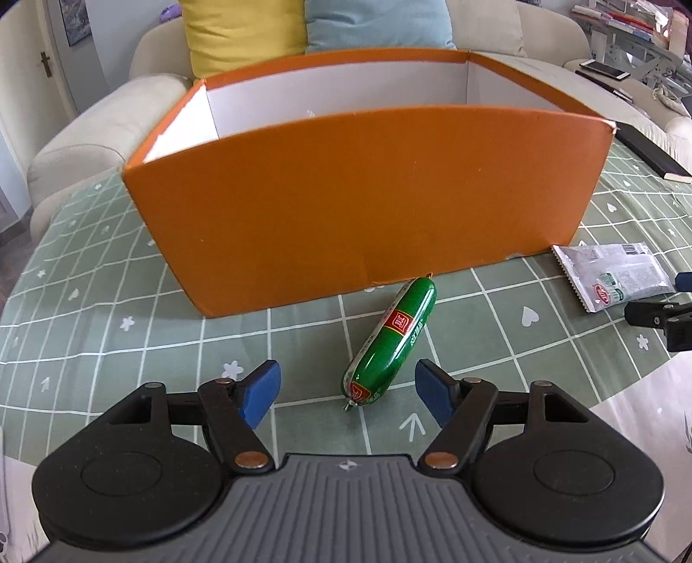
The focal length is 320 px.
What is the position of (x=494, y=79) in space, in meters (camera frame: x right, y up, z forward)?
(0.149, 0.214, 0.252)

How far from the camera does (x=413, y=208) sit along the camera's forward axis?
0.17 m

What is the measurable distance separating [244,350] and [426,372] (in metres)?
0.11

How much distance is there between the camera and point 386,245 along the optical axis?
0.18 meters

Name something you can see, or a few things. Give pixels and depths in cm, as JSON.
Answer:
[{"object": "packet", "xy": [613, 275], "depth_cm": 18.9}, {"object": "beige sofa", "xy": [108, 125], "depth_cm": 48.5}, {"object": "green sausage snack", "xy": [391, 340], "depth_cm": 16.1}, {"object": "orange box", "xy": [367, 203], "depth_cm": 15.8}]

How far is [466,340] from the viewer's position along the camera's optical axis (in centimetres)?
18.2

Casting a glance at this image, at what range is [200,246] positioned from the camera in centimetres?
15.6

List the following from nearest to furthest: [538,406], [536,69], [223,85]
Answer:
1. [538,406]
2. [223,85]
3. [536,69]

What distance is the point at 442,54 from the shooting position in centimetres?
27.1

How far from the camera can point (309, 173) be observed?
13.9 centimetres

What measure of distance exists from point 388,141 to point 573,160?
0.13 metres

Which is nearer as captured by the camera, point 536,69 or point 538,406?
point 538,406

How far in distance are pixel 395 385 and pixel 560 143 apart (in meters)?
0.17

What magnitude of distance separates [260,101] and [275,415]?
29.2 cm

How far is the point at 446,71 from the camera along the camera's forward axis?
0.941 ft

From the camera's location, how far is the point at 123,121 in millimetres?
512

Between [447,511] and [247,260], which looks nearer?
[447,511]

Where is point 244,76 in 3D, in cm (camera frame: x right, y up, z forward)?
(-10.3, 21.2, 25.8)
